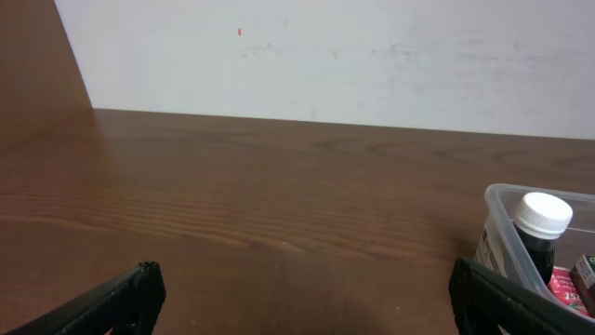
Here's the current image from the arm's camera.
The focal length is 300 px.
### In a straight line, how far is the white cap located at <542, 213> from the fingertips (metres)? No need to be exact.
0.21

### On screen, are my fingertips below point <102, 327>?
no

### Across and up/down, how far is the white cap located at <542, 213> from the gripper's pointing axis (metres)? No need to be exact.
right by 0.17 / down by 0.05

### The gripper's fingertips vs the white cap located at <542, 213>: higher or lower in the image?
lower

